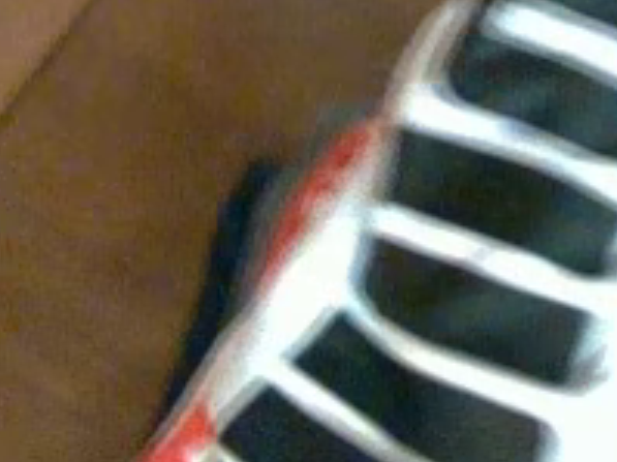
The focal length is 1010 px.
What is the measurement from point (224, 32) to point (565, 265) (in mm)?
237

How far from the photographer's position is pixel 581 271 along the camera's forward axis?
23.0 cm

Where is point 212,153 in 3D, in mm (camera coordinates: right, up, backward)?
(-35, 30, -413)

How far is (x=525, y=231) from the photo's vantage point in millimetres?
236

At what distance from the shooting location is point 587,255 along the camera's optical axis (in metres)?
0.23

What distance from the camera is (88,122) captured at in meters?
0.43

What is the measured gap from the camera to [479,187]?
24.4 cm

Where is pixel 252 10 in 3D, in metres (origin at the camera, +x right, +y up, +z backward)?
(-0.020, 0.089, -0.432)

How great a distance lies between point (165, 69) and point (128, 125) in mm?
27

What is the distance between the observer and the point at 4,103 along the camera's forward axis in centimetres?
43.2

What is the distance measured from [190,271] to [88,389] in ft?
0.18

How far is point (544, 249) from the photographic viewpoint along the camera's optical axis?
0.766 ft

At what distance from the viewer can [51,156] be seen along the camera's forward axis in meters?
0.43

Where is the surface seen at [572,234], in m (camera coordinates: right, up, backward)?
(0.063, -0.001, -0.234)

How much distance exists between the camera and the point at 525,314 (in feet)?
0.75
